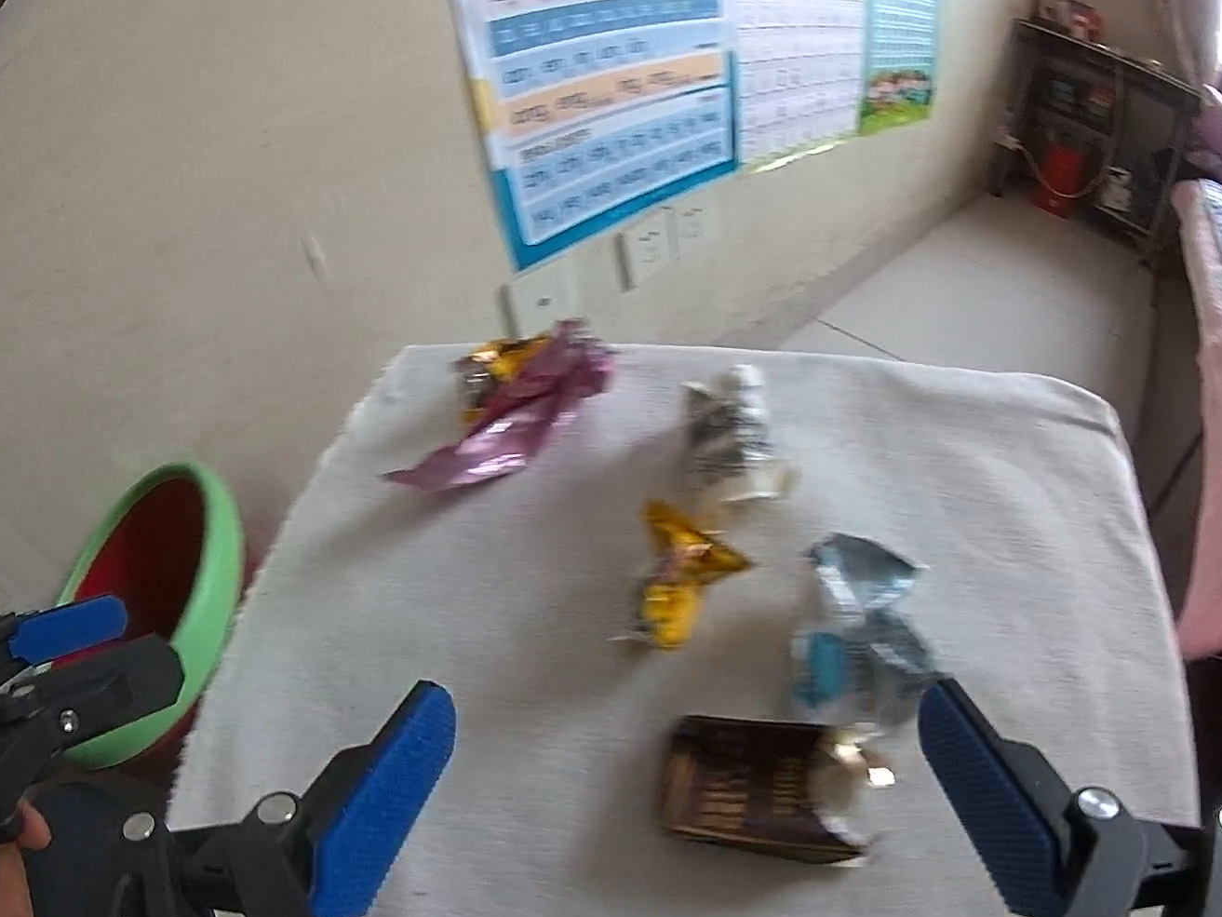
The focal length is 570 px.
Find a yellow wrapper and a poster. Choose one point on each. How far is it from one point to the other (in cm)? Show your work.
Yellow wrapper: pixel (689, 559), depth ≈ 23.5 cm
Poster: pixel (596, 50), depth ≈ 44.9 cm
Offset in the image plane ≈ 52.7 cm
Depth offset = 44.9 - 23.5 = 21.4 cm
Distance = √(offset in the image plane² + depth offset²) = √(52.7² + 21.4²) = 56.9 cm
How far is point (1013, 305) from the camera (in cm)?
118.1
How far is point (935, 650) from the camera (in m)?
0.242
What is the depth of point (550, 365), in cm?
29.7
